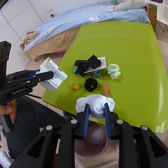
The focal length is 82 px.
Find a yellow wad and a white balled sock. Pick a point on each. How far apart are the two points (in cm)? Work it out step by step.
Yellow wad: pixel (74, 86), depth: about 24.4 cm
White balled sock: pixel (95, 104), depth: about 11.3 cm
Offset across the image: about 6.8 cm
Depth offset = 24.4 - 11.3 = 13.1 cm
Total distance = sqrt(offset across the image^2 + depth offset^2) = sqrt(6.8^2 + 13.1^2) = 14.8 cm
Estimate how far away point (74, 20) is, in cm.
54.0
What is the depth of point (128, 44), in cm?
28.4
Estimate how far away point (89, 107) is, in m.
0.116
